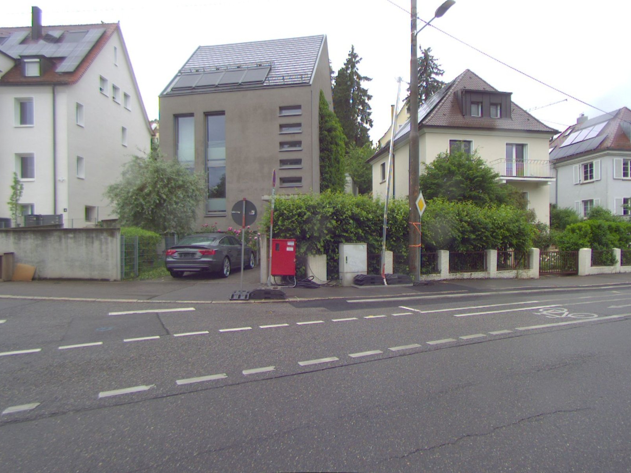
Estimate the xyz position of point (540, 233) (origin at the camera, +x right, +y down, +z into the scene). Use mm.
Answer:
(14143, -174, 24259)

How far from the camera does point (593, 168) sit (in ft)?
104

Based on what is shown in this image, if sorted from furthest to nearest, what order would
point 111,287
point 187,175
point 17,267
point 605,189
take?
point 605,189 → point 187,175 → point 17,267 → point 111,287

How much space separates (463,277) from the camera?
13656 millimetres

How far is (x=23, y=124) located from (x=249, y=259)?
55.3 feet

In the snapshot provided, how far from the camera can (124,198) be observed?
14843mm

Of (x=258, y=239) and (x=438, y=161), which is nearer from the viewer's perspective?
(x=258, y=239)

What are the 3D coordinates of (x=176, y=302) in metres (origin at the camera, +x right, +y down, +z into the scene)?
(-2.90, 1.33, 8.12)

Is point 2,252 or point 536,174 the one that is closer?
point 2,252

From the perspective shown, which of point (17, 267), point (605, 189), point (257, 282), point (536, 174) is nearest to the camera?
point (257, 282)

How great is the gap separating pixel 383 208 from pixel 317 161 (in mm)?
9781

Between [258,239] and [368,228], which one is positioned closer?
[258,239]

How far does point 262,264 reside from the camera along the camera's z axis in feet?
37.0

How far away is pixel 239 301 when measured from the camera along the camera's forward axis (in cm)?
843

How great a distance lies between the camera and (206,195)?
1950 cm

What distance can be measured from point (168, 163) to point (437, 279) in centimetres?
1101

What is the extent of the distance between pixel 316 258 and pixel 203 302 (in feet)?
13.3

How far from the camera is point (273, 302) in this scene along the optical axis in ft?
27.8

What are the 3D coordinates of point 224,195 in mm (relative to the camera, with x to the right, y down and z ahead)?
(-4448, -1933, 19035)

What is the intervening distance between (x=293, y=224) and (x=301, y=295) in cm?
277

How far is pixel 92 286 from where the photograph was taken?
9.84m

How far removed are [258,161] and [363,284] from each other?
10.1 m

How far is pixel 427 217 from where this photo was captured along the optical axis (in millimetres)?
12900
